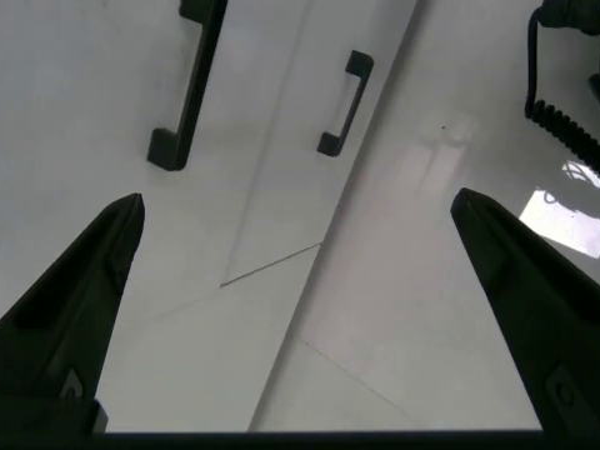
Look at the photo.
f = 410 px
### Roughly how far is the spot at pixel (x=550, y=389) from the spot at pixel (x=414, y=98) in the actual scene? Answer in a sentence.
The distance from the spot at pixel (x=550, y=389) to the spot at pixel (x=414, y=98) is 51.4 cm.

### At what distance from the camera does the spot at pixel (x=550, y=389) appear? Answer in a sentence.
The distance between the camera and the spot at pixel (x=550, y=389) comes out to 9.1 cm.

### Tell me the distance between the camera and the spot at pixel (x=75, y=306). Answer in a sentence.
Measured from the camera, the spot at pixel (x=75, y=306) is 8.0 cm away.

### The spot at pixel (x=449, y=83) is how far from the camera? Answer in a sentence.
Relative to the camera, the spot at pixel (x=449, y=83) sits at a depth of 55.1 cm.

### Which of the spot at pixel (x=414, y=98) and the spot at pixel (x=336, y=90) is at the front, depth-wise? Answer in a sentence.
From the camera's viewpoint, the closer of the spot at pixel (x=414, y=98) and the spot at pixel (x=336, y=90) is the spot at pixel (x=336, y=90).

